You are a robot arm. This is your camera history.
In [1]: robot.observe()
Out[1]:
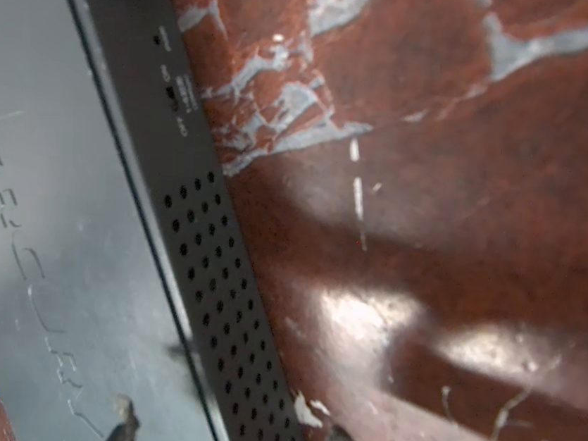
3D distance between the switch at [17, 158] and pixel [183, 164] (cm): 4.3
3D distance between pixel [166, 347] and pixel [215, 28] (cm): 6.4
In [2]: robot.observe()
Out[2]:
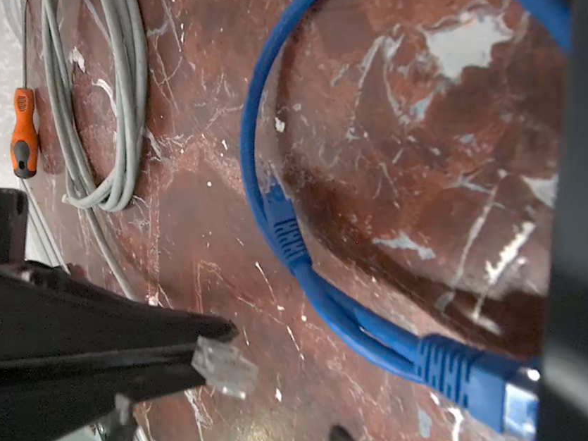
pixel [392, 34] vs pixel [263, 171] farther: pixel [263, 171]
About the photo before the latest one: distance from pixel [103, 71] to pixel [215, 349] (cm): 5.8
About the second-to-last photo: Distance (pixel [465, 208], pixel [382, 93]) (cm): 2.3
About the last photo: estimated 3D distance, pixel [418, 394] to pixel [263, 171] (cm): 9.5
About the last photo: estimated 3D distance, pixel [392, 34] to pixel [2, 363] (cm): 13.7
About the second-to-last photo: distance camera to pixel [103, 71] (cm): 8.3
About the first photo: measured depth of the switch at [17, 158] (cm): 10.4
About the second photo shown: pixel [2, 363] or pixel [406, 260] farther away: pixel [406, 260]
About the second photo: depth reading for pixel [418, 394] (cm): 16.2
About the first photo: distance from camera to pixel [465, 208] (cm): 8.7
